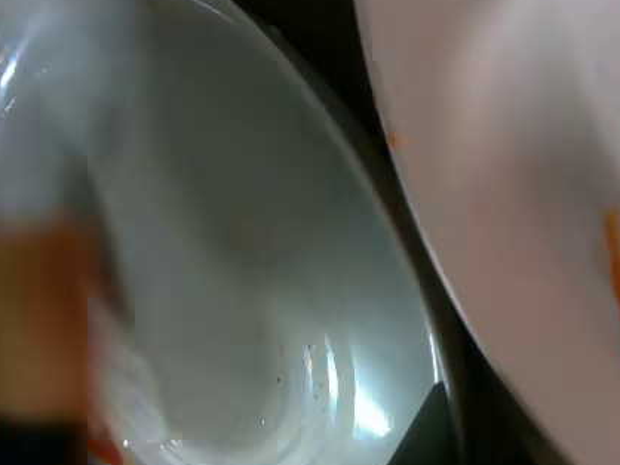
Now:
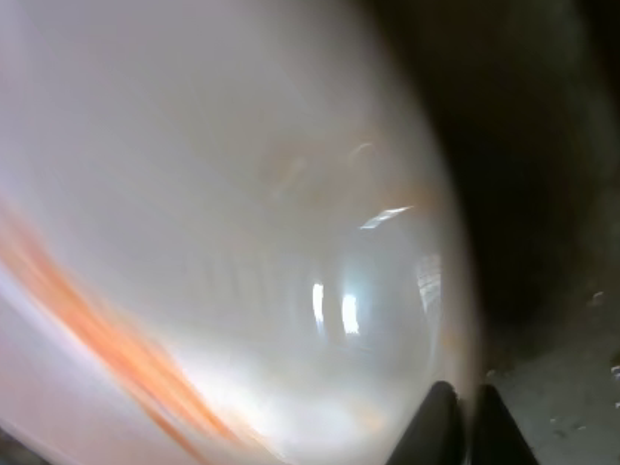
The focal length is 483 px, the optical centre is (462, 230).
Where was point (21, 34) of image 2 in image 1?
out of view
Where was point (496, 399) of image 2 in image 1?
on the gripper
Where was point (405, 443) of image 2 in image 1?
on the gripper
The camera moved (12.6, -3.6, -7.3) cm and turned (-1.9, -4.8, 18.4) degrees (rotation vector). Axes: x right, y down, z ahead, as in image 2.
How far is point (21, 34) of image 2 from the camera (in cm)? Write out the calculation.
Match in image 1: out of view, so can't triangulate
Depth by eye ~ 11.4 cm
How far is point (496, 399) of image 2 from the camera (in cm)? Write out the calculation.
Match in image 1: it moves with the camera, so can't triangulate
Depth by eye ~ 8.3 cm
